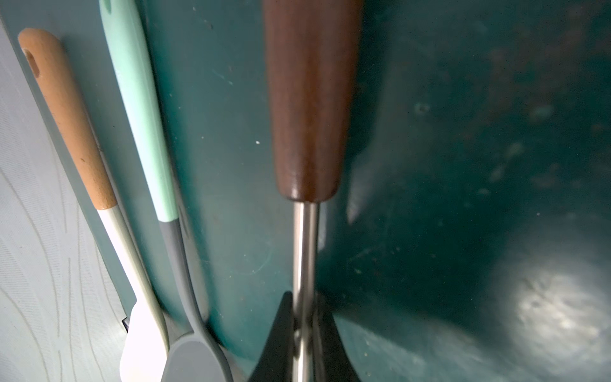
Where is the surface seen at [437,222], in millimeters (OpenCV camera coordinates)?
(36, 9, 58)

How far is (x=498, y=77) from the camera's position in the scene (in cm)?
4.2

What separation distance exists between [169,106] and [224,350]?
183 mm

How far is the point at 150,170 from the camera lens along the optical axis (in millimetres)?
118

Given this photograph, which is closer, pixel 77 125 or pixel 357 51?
pixel 357 51

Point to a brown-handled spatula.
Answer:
(308, 99)

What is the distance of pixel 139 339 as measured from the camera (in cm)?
25.9

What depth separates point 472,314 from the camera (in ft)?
0.199

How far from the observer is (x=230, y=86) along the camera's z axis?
0.080 metres

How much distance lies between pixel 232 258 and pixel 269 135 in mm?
77

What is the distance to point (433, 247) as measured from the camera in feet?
0.198

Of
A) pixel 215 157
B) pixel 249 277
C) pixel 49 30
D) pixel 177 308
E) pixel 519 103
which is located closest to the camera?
pixel 519 103

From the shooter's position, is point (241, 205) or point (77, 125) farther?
point (77, 125)

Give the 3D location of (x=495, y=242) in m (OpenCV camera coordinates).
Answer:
(0.047, 0.013, 0.052)

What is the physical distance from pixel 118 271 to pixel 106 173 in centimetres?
20.1

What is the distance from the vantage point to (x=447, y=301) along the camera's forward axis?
0.063m

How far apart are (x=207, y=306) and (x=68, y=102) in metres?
0.176

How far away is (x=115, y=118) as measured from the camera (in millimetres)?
143
